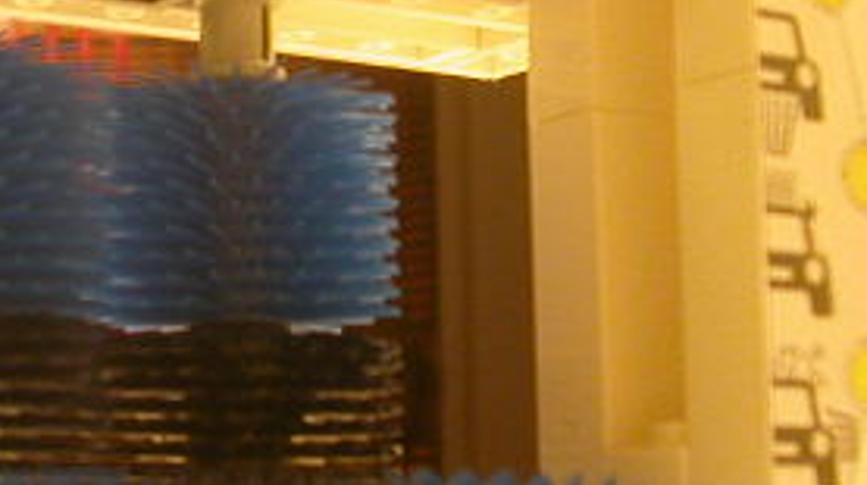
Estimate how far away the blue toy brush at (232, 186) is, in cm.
16.5
